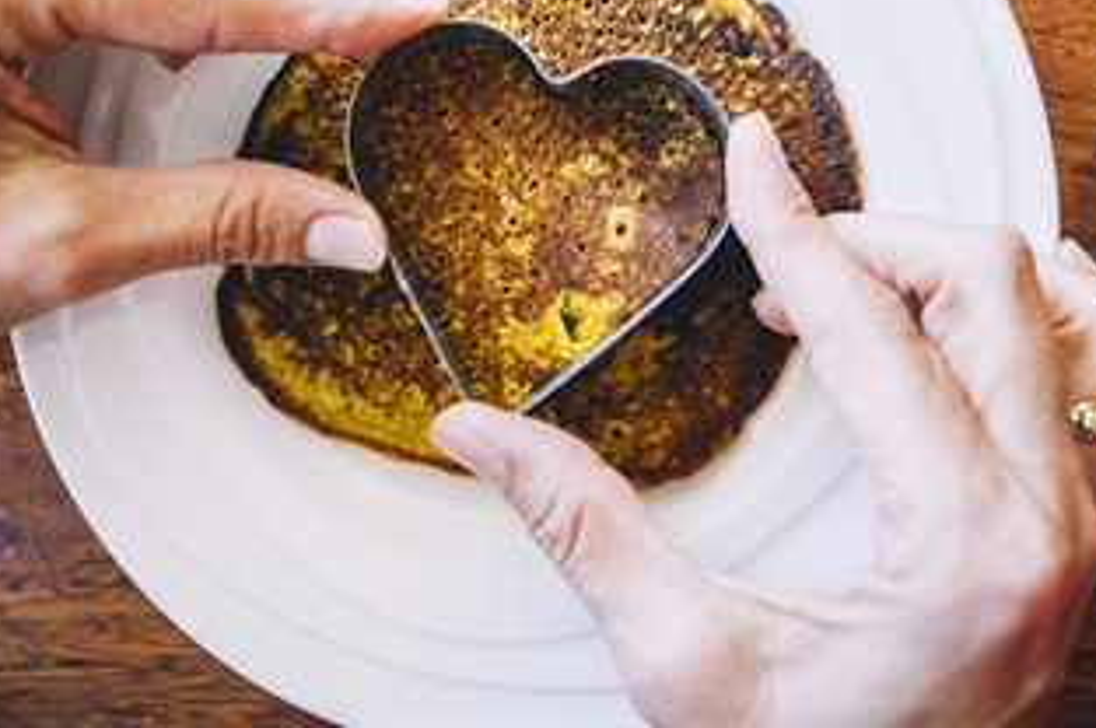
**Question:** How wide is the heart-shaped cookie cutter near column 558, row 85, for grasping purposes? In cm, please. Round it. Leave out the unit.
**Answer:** 7

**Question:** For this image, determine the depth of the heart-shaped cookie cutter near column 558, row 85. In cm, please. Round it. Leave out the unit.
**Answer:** 35

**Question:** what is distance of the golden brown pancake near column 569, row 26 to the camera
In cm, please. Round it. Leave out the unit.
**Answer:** 36

